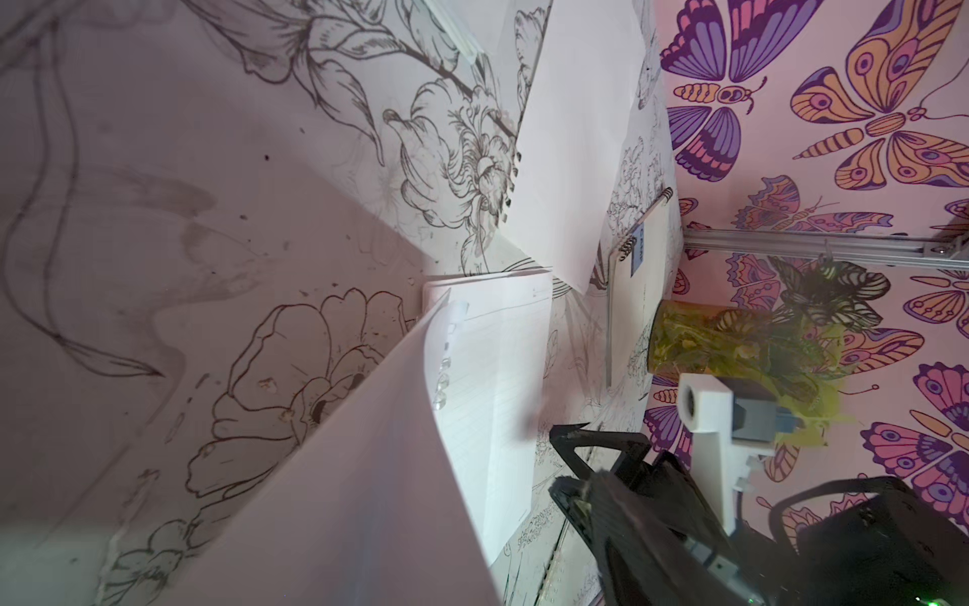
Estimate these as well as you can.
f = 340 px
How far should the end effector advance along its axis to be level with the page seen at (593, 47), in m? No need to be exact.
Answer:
About 0.26 m.
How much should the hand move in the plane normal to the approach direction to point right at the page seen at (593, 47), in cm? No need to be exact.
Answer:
Aligning the claw with the page seen at (593, 47) in gripper coordinates takes 10 cm to the right and 13 cm up.
